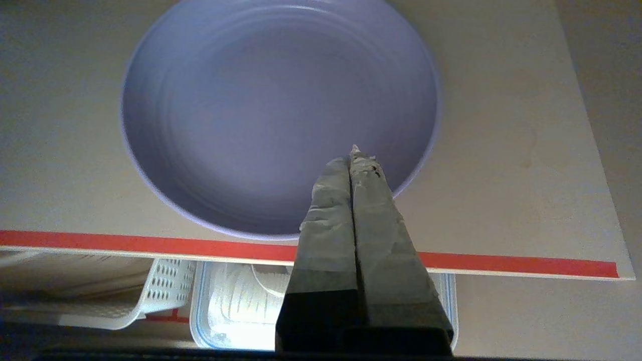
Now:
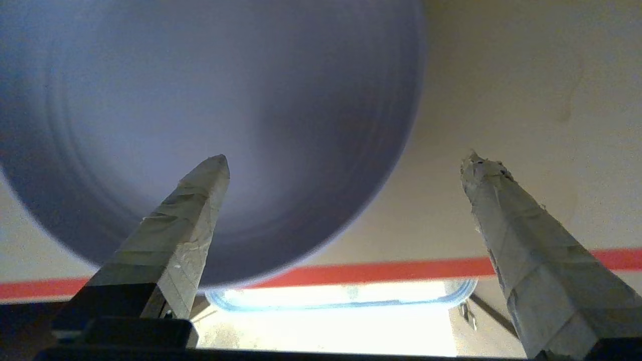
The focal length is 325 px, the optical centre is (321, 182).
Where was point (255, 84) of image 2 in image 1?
[315, 113]
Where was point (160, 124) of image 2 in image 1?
[238, 128]
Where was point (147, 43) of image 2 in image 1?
[239, 75]
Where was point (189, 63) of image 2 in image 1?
[268, 92]
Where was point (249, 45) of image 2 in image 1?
[314, 88]
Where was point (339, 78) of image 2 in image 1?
[377, 117]
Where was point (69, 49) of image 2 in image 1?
[183, 68]
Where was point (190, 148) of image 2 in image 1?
[259, 148]
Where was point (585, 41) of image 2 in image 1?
[541, 121]
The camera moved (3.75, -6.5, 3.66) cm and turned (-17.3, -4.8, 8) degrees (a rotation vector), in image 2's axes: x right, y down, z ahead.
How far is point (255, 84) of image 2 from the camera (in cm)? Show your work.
Match in image 1: (315, 113)
Lens distortion: small
With the camera's turn undone = (315, 113) rotated by (17.3, 4.8, -8) degrees = (325, 0)
Shift in y = 0 - 84 = -84 px
Pixels from centre = 0 - 182 = -182 px
Depth = (focal length * move down - pixels from centre * move ahead) / shift = (325 * (-6.5) - (-182) * 3.66) / (-84) = (-2112.5 - (-666.12)) / (-84) = -1446.38 / (-84) = 17.2 cm
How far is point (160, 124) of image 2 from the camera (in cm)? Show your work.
Match in image 1: (238, 128)
Lens distortion: small
With the camera's turn undone = (238, 128) rotated by (17.3, 4.8, -8) degrees = (246, 33)
Shift in y = 33 - 124 = -91 px
Pixels from centre = 33 - 182 = -149 px
Depth = (focal length * move down - pixels from centre * move ahead) / shift = (325 * (-6.5) - (-149) * 3.66) / (-91) = (-2112.5 - (-545.34)) / (-91) = -1567.16 / (-91) = 17.2 cm
